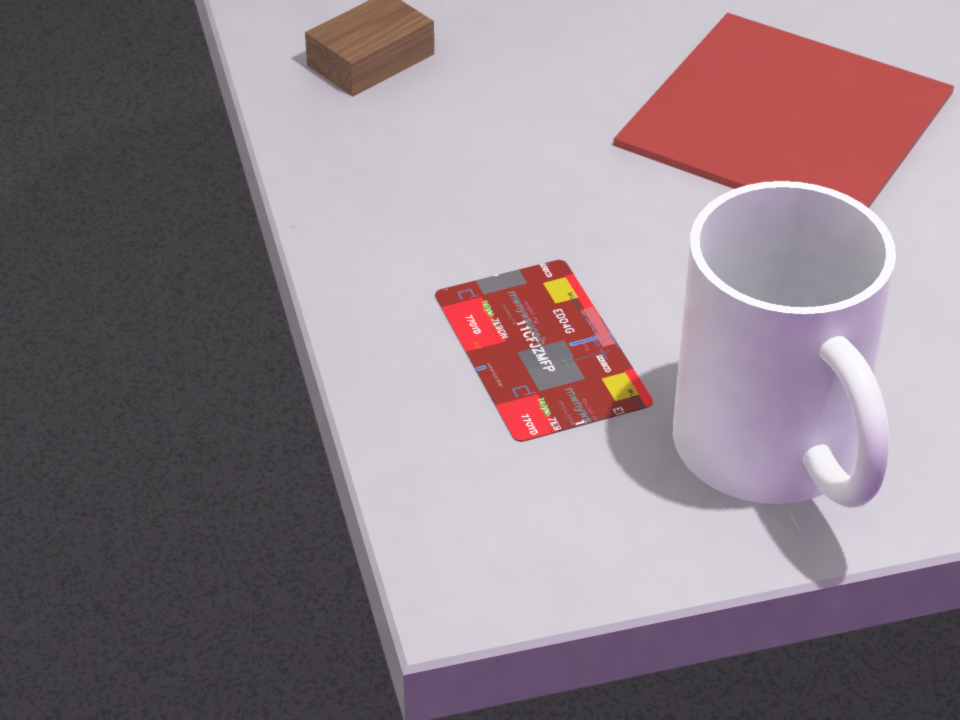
the block at pixel (x=369, y=44) camera distance ... 89 cm.
the spot at pixel (x=623, y=138) depth value ... 86 cm.
distance camera to the mug at pixel (x=784, y=360) ... 67 cm.
the tile at pixel (x=784, y=113) distance from viewpoint ... 88 cm.
the card at pixel (x=542, y=350) observed depth ... 77 cm.
camera depth of the spot at pixel (x=727, y=205) ... 70 cm.
the spot at pixel (x=476, y=35) depth (from camera) ... 92 cm.
the spot at pixel (x=853, y=192) camera range ... 84 cm.
